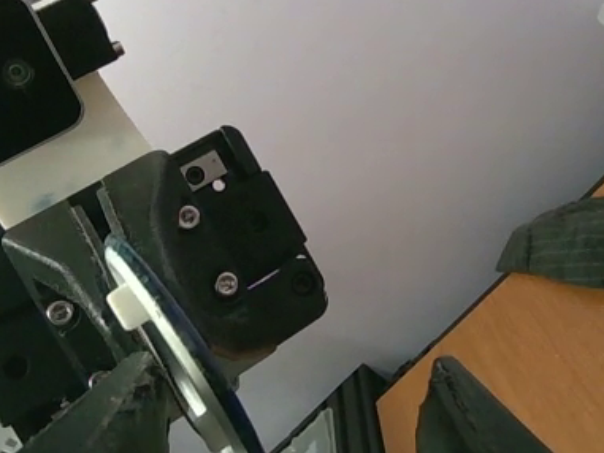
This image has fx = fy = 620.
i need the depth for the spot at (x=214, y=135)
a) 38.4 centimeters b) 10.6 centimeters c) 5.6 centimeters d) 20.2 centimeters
d

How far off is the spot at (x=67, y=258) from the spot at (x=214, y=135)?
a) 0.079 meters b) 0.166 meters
a

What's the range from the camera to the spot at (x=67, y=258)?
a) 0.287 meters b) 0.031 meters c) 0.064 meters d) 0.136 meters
d

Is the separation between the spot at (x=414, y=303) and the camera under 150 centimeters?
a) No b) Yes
b

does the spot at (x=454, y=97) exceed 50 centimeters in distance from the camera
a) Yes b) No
a

